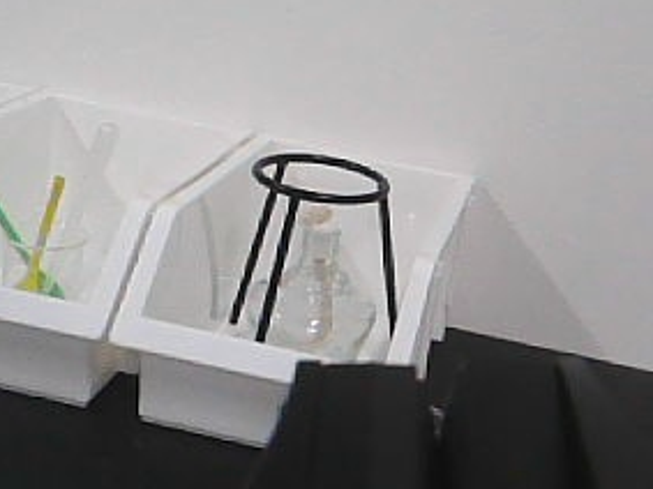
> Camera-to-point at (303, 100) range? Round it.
roughly 79 cm
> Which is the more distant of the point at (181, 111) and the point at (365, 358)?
the point at (181, 111)
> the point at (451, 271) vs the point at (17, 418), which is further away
the point at (451, 271)
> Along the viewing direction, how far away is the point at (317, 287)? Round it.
roughly 68 cm
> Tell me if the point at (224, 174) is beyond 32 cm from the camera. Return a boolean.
true
